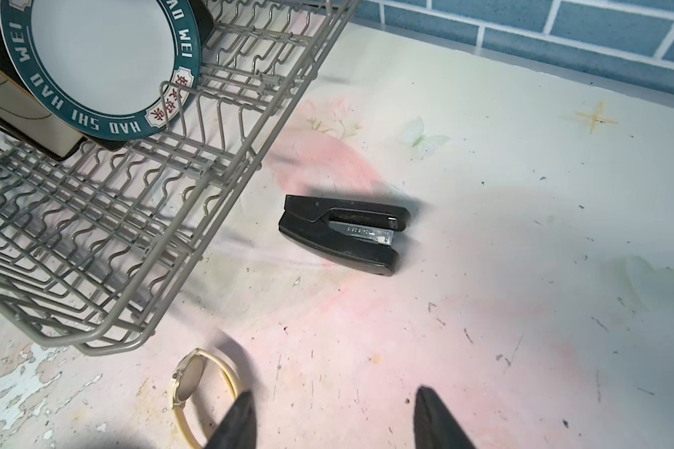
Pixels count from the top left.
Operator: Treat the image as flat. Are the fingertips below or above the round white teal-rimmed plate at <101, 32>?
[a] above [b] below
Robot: [b]
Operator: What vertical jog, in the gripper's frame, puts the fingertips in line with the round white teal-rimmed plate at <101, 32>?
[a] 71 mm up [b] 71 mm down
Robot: [a]
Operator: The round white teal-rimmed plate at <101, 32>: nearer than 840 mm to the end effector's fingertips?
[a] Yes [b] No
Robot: [a]
